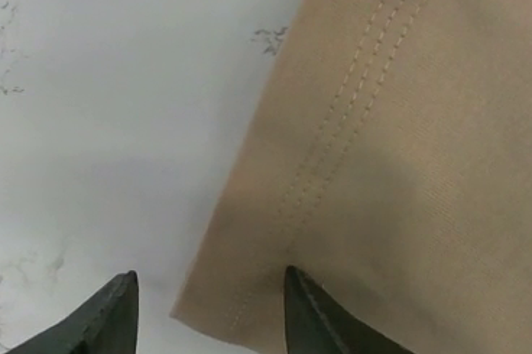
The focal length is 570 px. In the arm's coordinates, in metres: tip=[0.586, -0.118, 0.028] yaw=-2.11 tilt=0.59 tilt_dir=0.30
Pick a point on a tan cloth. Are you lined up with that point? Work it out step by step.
Tan cloth: pixel (457, 152)
Going straight down, the gripper lands at: (228, 262)
Offset right in the picture ≈ 0.053 m
Offset up in the picture ≈ 0.042 m
Picture right, in the arm's axes = (cos(yaw), sin(yaw)) = (cos(-2.11), sin(-2.11)) = (-0.513, -0.858)
Picture up, in the arm's axes = (-sin(yaw), cos(yaw)) = (0.858, -0.513)
Move = offset right × picture right + offset up × picture up = 0.053 × (-0.513, -0.858) + 0.042 × (0.858, -0.513) = (0.009, -0.067) m
Goal = tip + move = (0.586, -0.118) + (0.009, -0.067) = (0.595, -0.185) m
Distance to move = √(0.009² + (-0.067)²) = 0.068 m
Lined up (within 0.02 m)? 0.068 ≥ 0.02, so no
